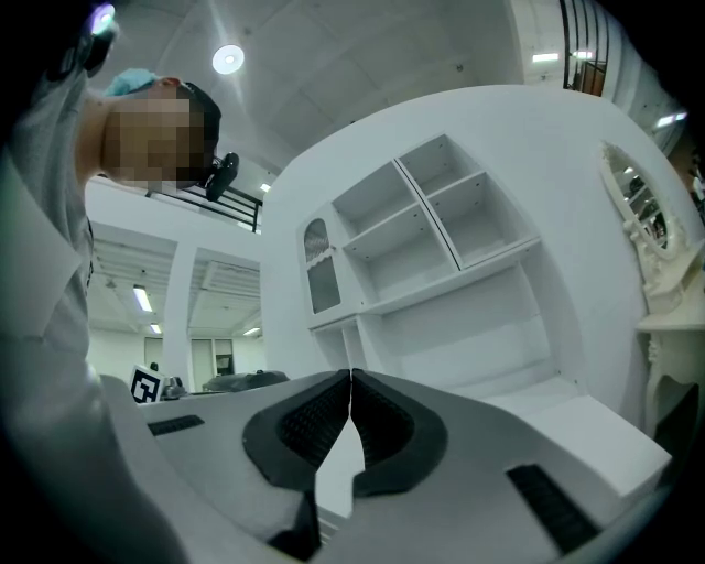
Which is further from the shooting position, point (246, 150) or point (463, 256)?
point (246, 150)

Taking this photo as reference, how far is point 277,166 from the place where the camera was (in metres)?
2.890

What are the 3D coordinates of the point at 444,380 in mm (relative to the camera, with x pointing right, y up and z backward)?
(415, -438, -647)

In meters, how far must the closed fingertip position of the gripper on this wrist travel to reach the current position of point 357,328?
0.847

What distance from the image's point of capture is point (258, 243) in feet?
6.559

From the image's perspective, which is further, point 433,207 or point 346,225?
point 346,225

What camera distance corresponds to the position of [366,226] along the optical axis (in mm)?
989

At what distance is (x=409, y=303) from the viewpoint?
727 mm

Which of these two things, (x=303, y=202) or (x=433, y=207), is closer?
(x=433, y=207)

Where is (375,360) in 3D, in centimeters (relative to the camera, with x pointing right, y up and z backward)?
(8.7, -30.9, -64.0)

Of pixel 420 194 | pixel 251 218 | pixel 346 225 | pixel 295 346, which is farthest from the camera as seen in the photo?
pixel 251 218

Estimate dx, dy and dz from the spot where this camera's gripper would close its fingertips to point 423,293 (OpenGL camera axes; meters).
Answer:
(0.267, 0.020, -0.486)

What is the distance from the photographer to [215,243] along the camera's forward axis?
5.050 ft

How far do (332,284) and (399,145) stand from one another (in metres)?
1.127

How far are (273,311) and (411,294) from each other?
1425 mm

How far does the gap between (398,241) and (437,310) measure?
393mm

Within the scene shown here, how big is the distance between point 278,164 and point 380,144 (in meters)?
2.934

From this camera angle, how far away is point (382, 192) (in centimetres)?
86.2

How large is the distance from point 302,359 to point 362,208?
1169mm

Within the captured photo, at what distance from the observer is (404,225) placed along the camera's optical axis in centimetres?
71.1

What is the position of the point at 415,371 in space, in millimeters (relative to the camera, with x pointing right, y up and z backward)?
(302, -423, -730)

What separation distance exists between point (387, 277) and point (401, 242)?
19.7 centimetres

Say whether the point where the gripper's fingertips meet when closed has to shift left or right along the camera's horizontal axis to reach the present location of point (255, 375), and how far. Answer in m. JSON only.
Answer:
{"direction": "left", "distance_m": 0.573}

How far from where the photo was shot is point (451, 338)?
26.44 inches

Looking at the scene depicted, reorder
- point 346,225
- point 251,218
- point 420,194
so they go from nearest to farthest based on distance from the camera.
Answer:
point 420,194 < point 346,225 < point 251,218

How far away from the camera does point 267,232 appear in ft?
6.485

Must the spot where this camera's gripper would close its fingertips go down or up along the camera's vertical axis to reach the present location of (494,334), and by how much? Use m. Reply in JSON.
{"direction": "down", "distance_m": 0.157}
